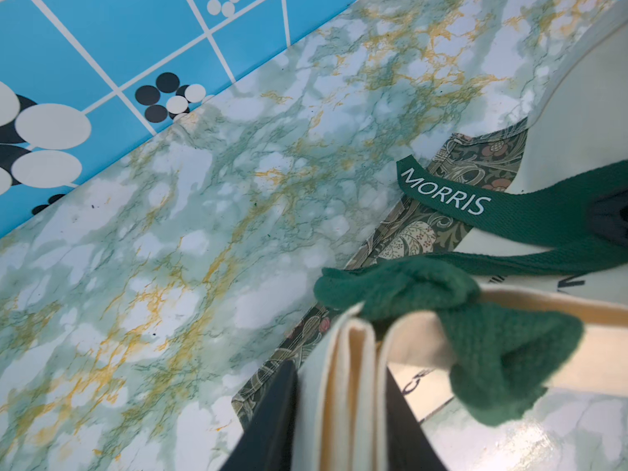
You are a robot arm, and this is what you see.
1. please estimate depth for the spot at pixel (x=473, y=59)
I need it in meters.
0.324 meters
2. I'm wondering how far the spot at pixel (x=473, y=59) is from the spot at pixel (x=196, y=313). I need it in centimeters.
42.3 centimeters
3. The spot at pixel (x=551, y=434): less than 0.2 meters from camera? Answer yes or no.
no
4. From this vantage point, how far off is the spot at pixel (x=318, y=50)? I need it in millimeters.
349 millimeters
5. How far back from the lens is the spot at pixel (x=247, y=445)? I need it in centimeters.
6.5 centimeters
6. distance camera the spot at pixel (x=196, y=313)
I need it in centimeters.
30.5 centimeters
